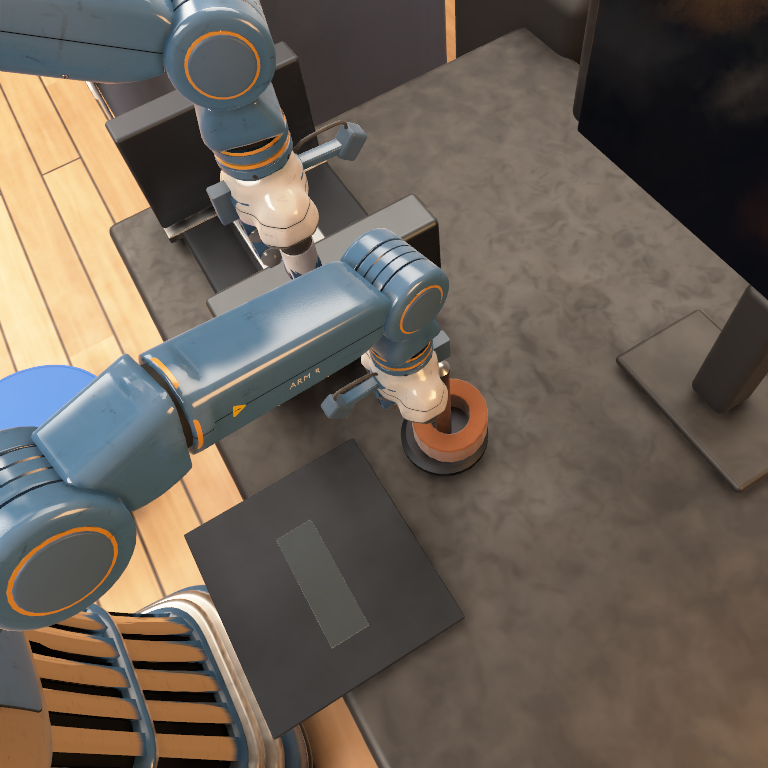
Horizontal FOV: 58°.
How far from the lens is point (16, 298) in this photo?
80.95 inches

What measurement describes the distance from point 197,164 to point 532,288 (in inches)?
20.41

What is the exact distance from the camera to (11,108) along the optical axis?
2494 millimetres

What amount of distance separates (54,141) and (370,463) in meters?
2.087

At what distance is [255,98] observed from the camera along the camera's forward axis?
1.502 ft

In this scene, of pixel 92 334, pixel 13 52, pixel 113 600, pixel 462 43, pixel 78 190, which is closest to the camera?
pixel 13 52

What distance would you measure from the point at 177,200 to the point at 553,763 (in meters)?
0.886

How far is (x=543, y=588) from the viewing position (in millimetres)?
783

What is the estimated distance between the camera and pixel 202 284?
3.443ft

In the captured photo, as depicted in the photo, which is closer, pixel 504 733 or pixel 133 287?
pixel 504 733

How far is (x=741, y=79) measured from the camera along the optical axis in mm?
564

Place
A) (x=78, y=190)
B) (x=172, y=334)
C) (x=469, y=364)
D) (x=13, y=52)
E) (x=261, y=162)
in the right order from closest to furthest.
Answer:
(x=13, y=52), (x=261, y=162), (x=469, y=364), (x=172, y=334), (x=78, y=190)

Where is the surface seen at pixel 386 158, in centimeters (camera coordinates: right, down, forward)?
(0.4, -36.8, 113.7)

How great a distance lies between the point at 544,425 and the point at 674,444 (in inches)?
6.14

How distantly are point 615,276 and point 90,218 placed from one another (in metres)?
1.773

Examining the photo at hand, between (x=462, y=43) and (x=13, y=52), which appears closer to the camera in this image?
(x=13, y=52)

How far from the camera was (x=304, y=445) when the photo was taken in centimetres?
90.1

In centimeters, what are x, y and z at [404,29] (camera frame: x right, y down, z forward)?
(5.4, -93.2, 182.9)

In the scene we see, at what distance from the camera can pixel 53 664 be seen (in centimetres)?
85.2

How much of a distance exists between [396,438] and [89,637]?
20.56 inches

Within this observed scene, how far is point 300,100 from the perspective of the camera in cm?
102.7

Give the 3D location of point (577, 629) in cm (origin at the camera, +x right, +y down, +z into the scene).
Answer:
(21.1, 26.8, 75.9)

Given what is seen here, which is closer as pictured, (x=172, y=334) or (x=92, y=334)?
(x=172, y=334)
